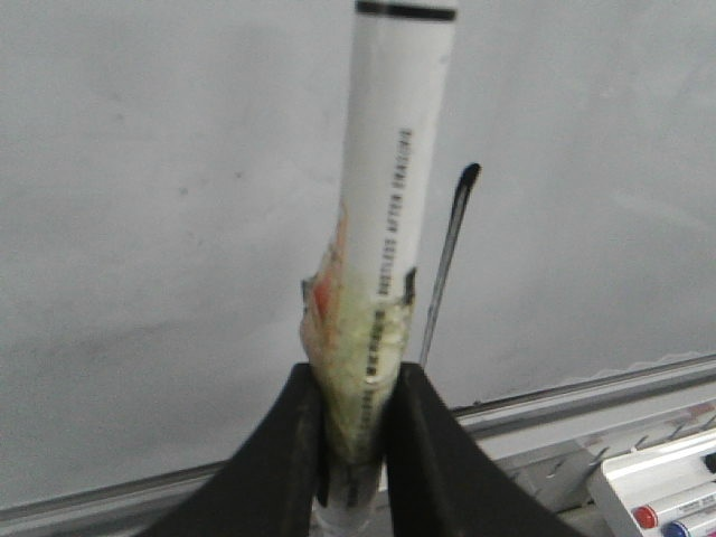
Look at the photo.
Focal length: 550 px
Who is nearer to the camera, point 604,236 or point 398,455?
Point 398,455.
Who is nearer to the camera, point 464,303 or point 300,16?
Point 300,16.
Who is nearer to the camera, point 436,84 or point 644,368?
Point 436,84.
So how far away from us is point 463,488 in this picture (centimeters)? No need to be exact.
Approximately 7 centimetres.
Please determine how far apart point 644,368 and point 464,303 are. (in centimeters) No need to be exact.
Approximately 17 centimetres.
